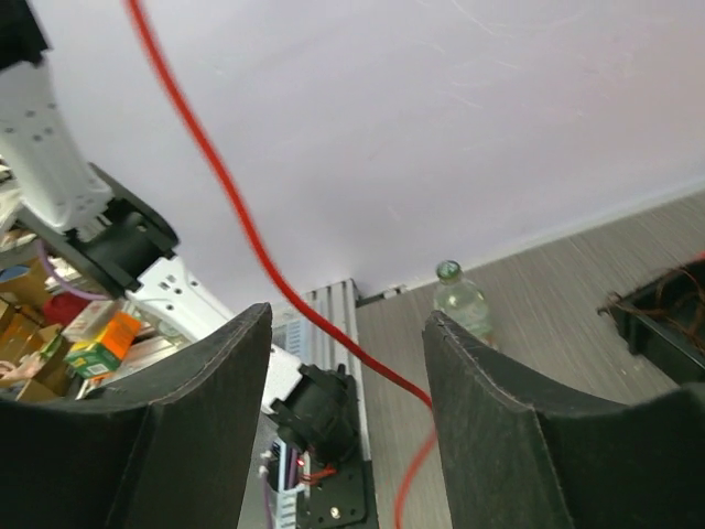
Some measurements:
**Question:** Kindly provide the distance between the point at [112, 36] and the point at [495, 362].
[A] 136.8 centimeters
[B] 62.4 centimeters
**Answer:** B

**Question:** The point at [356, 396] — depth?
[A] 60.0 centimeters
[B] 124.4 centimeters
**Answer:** A

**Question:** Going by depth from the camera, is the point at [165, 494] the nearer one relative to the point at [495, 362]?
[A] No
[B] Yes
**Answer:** B

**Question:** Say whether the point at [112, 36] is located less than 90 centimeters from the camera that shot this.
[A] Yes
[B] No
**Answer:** A

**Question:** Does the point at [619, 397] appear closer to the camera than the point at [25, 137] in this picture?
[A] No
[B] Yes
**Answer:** A

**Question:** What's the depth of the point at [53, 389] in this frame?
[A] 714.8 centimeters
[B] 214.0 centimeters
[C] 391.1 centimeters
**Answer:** B

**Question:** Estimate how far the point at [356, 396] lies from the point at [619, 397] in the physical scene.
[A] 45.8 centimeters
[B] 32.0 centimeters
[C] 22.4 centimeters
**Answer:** B

